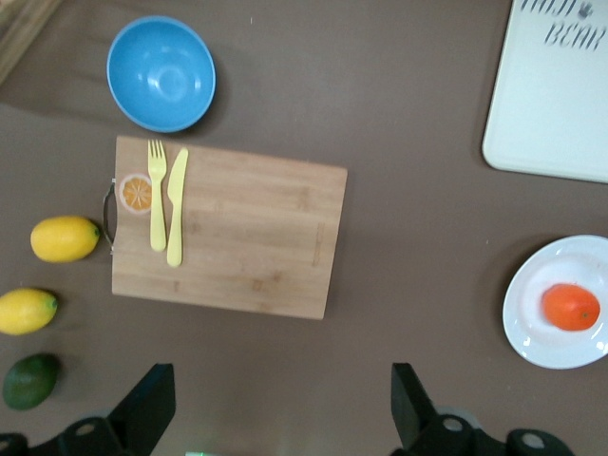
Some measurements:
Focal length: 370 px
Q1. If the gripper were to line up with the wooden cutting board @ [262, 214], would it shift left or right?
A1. Left, no doubt.

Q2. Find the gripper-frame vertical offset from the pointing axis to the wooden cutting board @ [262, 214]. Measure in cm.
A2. Shift 5.5cm up.

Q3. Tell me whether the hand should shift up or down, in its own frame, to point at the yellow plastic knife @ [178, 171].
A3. Go up.

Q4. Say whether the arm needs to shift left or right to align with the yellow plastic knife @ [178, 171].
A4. Left for the yellow plastic knife @ [178, 171].

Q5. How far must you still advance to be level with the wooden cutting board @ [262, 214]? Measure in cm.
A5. 38.3cm from the fingertips.

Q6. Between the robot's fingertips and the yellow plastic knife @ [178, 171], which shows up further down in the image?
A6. The robot's fingertips are further down in the image.

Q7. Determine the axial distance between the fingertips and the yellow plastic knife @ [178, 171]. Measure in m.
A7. Roughly 0.369m ahead of the tips.

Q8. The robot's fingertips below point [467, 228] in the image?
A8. Yes.

